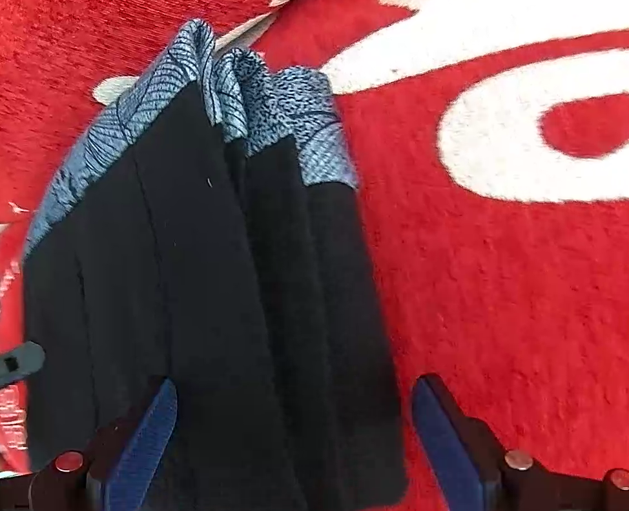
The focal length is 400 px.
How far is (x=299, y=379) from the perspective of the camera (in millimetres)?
111

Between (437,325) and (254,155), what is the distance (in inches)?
3.42

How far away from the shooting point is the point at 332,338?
120 millimetres

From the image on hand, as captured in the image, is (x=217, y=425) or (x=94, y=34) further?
(x=94, y=34)

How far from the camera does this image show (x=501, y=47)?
132 millimetres

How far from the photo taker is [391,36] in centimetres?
16.1

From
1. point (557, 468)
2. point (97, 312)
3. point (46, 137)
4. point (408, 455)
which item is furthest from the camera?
point (46, 137)

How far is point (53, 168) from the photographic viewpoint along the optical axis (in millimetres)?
287

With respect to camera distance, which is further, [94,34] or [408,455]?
[94,34]

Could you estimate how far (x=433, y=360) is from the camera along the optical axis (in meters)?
0.14

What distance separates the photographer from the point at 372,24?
0.17 metres

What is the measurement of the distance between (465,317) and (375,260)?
0.04m

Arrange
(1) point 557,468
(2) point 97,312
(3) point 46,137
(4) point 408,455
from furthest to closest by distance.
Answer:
(3) point 46,137 > (2) point 97,312 > (4) point 408,455 > (1) point 557,468

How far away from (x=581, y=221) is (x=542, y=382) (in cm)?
5.5

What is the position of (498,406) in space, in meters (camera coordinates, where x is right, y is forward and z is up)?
(0.064, 0.119, -0.051)

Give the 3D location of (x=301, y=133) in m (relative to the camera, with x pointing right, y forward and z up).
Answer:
(-0.004, 0.135, 0.043)

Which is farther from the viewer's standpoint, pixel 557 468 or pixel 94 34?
pixel 94 34

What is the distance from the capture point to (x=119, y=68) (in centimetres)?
19.9

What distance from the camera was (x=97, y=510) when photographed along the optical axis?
0.06m

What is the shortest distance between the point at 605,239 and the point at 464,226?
0.172 feet

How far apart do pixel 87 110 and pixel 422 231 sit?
0.756 ft

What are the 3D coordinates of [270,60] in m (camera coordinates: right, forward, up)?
(-0.023, 0.204, 0.110)

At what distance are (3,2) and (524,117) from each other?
0.25m
